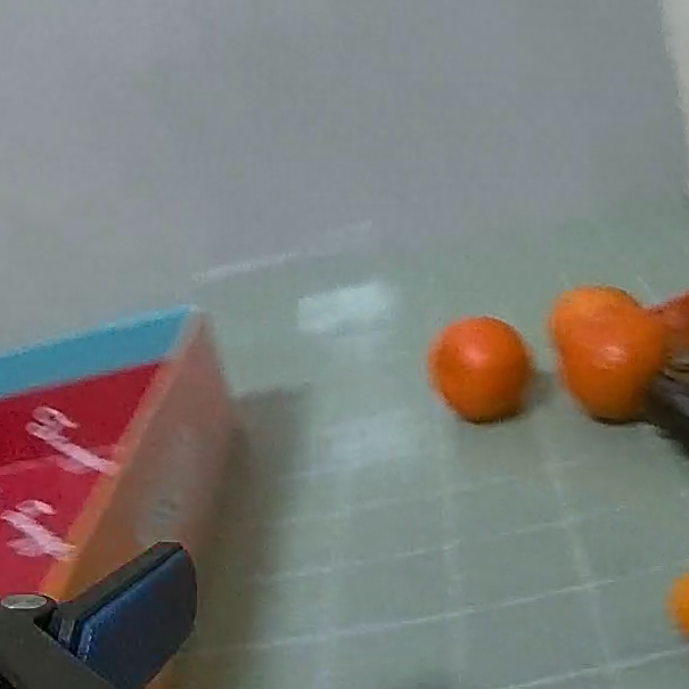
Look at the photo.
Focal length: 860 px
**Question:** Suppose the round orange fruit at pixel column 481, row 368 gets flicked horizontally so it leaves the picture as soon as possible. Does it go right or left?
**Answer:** right

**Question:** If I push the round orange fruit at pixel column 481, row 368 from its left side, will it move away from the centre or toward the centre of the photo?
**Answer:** away from the centre

